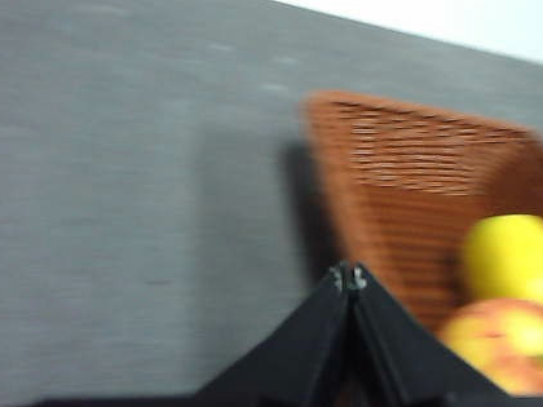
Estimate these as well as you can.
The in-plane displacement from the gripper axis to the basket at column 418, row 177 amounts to 50 mm to the right and 86 mm down.
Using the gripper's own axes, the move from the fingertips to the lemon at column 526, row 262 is 88 mm to the right, 76 mm down and 141 mm forward.
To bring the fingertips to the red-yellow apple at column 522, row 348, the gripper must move 64 mm to the right, 68 mm down and 65 mm forward.
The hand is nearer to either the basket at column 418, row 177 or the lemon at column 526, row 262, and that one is the lemon.
